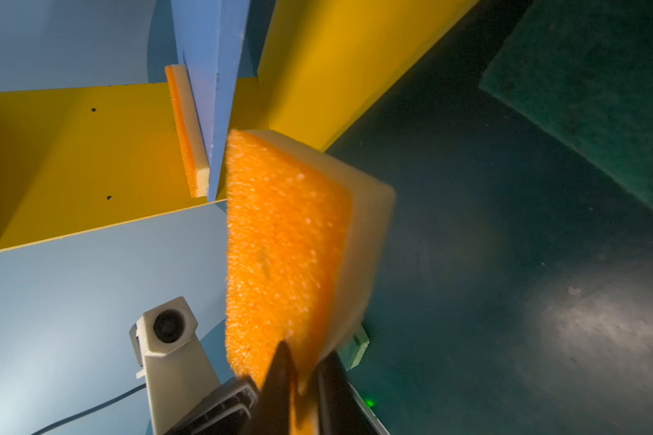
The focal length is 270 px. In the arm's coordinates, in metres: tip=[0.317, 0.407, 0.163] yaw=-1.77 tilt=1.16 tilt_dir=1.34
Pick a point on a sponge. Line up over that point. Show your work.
Sponge: at (183, 106)
Going straight down, the gripper lands at: (541, 246)
Gap right in the image ≈ -0.256 m
Gap up in the image ≈ 0.049 m
Image right, in the arm's axes = (cos(yaw), sin(yaw)) = (cos(-1.77), sin(-1.77)) = (-0.198, -0.980)
Image up, in the arm's axes = (-sin(yaw), cos(yaw)) = (0.980, -0.198)
Move = gap right × image right + gap up × image up = -0.256 × (-0.198, -0.980) + 0.049 × (0.980, -0.198) = (0.099, 0.241) m
New position = tip + move = (0.317, 0.407) + (0.099, 0.241) = (0.416, 0.648) m
Length of the move = √(0.099² + 0.241²) = 0.261 m
Already lined up (within 0.02 m)? 0.261 ≥ 0.02, so no
